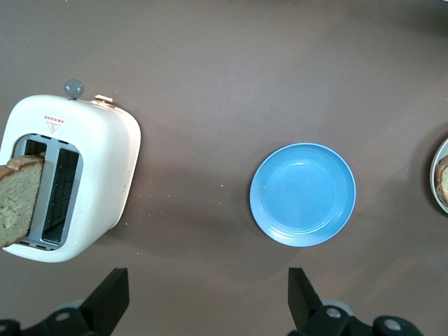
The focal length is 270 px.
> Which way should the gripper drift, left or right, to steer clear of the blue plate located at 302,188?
left
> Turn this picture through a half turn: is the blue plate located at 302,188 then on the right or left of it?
left
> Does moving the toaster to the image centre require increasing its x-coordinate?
yes
